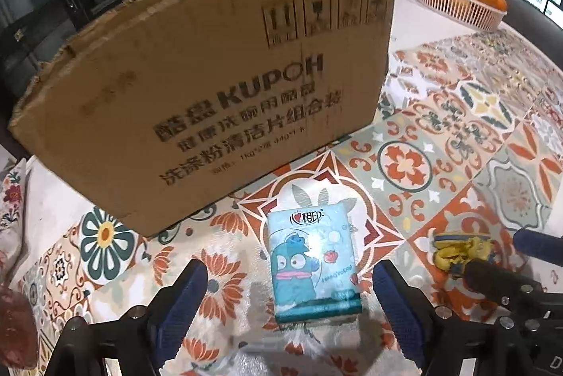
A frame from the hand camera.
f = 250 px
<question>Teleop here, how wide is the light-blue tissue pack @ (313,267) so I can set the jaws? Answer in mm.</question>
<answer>~50 mm</answer>
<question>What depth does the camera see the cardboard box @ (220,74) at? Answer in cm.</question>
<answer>~10.6 cm</answer>
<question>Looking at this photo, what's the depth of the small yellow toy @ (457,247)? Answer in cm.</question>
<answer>~14.0 cm</answer>
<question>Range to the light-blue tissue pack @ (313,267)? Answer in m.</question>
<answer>~0.139 m</answer>
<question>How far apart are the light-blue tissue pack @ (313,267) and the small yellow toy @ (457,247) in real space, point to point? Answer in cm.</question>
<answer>~10.3 cm</answer>
